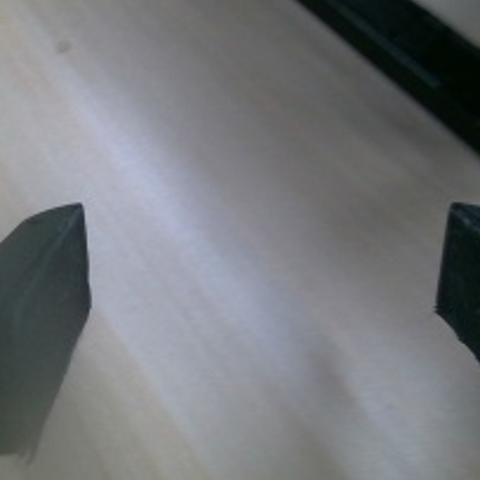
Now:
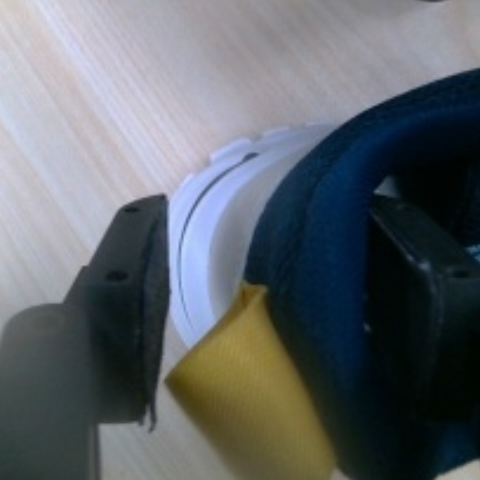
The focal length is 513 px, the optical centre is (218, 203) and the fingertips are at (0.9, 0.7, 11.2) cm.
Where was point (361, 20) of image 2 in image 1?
[465, 199]
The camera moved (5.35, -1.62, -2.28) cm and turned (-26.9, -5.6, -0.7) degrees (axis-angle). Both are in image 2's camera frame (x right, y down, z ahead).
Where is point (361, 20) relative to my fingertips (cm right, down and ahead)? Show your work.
Match in image 1: (465, 199)
Lens distortion: small
Without the rotation = (465, 199) rotated by (26.9, 5.6, 0.7) degrees = (570, -67)
Disparity in x = 570 − 361 = 209 px
Pixels from centre = 570 − 218 = 352 px
Depth = (focal length × move right − pixels from centre × move ahead) ÷ disparity = (513 × 5.35 − 352 × (-2.28)) ÷ 209 = (2744.55 − (-802.56)) ÷ 209 = 3547.11 ÷ 209 = 17.0 cm
Right of the camera = (x − centre x) × depth ÷ focal length = (361 − 218) × 17.0 ÷ 513 = 4.7 cm
Down from the camera = (y − centre y) × depth ÷ focal length = (20 − 203) × 17.0 ÷ 513 = -6.1 cm
From the fingertips = (right, down, depth) − fingertips = (4.7, -6.1, 17.0) − (0.9, 0.7, 11.2) = (3.8, -6.8, 5.8) cm
Between the fingers? no
